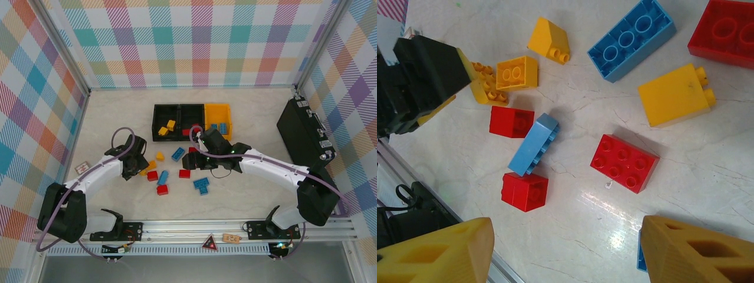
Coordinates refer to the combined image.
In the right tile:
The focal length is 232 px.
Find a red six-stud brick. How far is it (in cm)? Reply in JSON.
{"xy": [624, 164], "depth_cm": 19.0}
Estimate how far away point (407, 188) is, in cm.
39.9
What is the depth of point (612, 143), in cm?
19.6
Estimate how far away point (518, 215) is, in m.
0.288
